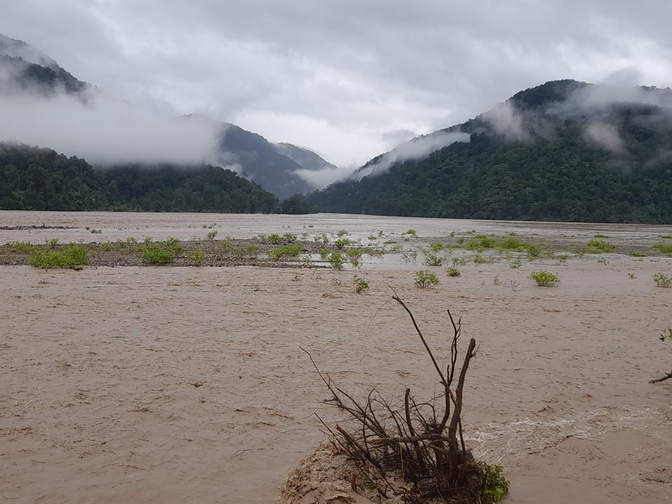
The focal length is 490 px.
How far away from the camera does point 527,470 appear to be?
3857mm

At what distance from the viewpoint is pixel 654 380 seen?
5855 millimetres

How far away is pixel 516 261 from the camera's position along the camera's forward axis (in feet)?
65.8

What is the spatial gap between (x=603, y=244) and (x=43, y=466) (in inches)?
1182

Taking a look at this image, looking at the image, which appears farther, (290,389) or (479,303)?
(479,303)

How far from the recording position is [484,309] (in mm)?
10070

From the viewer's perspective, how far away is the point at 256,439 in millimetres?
4344

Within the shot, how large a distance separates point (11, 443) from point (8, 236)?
2849 centimetres

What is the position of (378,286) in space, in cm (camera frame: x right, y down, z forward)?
(112, 91, 1280)

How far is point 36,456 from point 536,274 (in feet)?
40.7

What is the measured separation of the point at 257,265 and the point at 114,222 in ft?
129

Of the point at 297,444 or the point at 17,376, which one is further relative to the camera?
the point at 17,376

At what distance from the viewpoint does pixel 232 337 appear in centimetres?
762

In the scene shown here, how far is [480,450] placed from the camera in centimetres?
418

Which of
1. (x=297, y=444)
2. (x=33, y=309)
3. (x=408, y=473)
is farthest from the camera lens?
(x=33, y=309)

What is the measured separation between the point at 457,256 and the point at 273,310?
47.0ft

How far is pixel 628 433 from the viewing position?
4.52 meters

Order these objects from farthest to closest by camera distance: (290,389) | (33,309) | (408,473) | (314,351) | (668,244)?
(668,244), (33,309), (314,351), (290,389), (408,473)

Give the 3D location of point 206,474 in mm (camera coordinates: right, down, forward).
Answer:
(-997, 1716, 3750)

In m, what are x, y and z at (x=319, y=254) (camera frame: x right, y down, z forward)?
(-0.74, 0.11, 21.91)

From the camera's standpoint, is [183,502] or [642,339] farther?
[642,339]

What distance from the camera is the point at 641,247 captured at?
2938 centimetres

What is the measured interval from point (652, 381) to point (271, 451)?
4.63m
